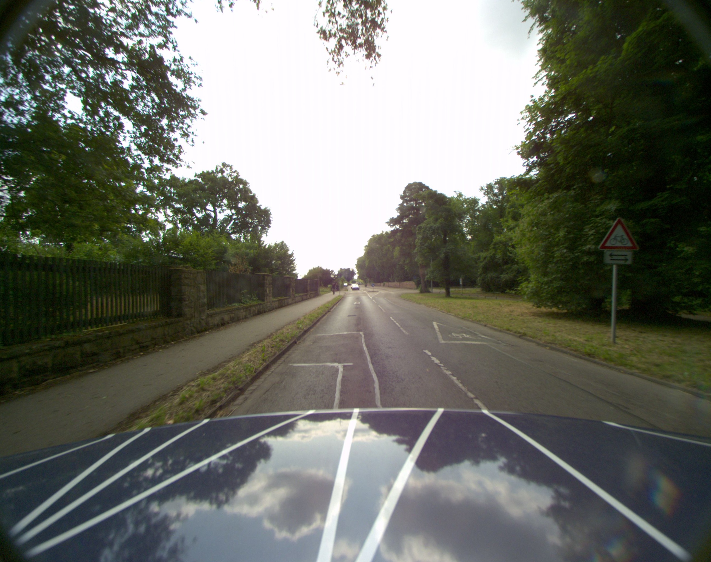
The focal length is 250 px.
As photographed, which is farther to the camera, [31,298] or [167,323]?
[167,323]

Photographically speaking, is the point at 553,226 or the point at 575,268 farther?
the point at 553,226

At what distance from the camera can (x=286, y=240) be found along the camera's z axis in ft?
132

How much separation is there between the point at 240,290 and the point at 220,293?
1.58m

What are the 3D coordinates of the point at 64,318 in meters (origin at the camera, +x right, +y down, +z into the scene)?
(-5.05, 0.60, 4.30)

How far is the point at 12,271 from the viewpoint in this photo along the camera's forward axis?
3.69m

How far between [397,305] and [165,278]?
1456 centimetres

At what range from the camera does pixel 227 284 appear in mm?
9629

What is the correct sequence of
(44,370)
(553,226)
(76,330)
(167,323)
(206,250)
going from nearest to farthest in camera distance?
1. (44,370)
2. (76,330)
3. (167,323)
4. (553,226)
5. (206,250)

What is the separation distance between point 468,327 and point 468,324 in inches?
30.0

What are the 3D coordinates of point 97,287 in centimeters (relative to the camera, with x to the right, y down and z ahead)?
(-506, 8, 487)

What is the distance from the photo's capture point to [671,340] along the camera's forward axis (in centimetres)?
639

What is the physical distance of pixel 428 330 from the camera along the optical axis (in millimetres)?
8994

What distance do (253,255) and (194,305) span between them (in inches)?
1071

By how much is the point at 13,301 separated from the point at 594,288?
600 inches

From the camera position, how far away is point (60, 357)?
4022 millimetres

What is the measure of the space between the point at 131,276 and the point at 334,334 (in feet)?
18.2

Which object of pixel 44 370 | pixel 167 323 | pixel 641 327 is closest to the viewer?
pixel 44 370

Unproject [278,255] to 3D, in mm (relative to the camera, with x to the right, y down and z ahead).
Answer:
(-11633, -4187, 37190)

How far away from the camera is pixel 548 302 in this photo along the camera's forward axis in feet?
30.7

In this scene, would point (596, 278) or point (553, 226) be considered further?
point (553, 226)

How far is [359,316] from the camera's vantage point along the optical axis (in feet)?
43.2

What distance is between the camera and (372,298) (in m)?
26.8
